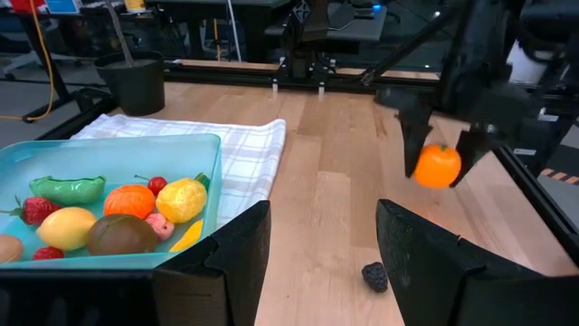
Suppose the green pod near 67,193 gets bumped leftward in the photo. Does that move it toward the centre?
No.
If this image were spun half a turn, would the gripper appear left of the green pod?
Yes.
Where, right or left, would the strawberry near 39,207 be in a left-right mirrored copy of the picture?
Right.
